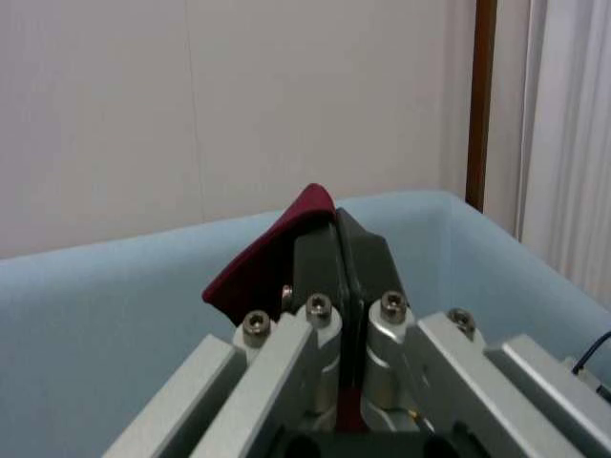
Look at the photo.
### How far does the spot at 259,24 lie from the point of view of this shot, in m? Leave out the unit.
0.667

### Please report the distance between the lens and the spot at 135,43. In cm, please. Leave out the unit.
56.9

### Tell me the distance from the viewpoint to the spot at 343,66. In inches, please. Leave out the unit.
30.3

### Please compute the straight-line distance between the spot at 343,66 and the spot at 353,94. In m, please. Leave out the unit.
0.060

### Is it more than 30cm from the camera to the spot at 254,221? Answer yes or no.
Yes

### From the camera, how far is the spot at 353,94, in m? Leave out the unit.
0.795

